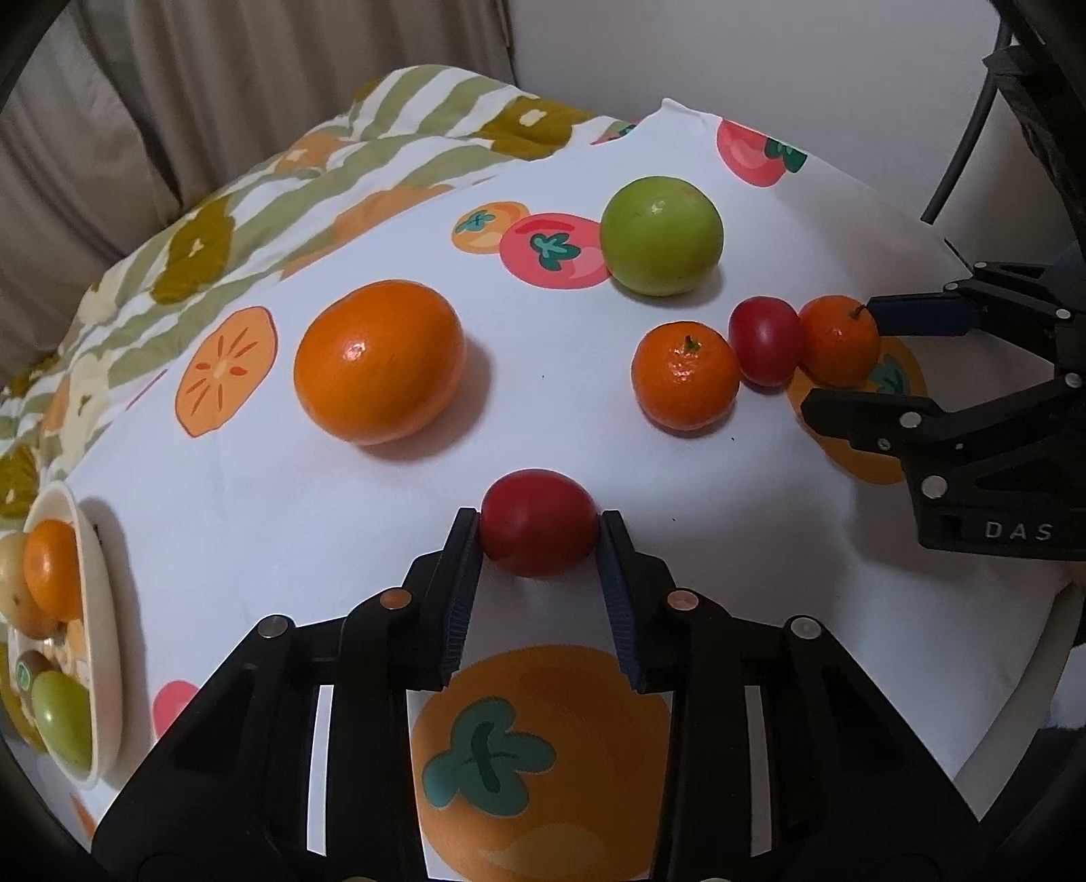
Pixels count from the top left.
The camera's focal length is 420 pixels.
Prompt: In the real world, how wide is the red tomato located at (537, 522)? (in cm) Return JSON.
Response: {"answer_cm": 3.2}

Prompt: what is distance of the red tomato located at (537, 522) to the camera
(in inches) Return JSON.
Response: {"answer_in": 4.1}

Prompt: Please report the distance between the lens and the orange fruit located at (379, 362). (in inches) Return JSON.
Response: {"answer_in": 4.5}

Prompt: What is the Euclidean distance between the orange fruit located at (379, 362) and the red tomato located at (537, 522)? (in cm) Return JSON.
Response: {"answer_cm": 6.4}

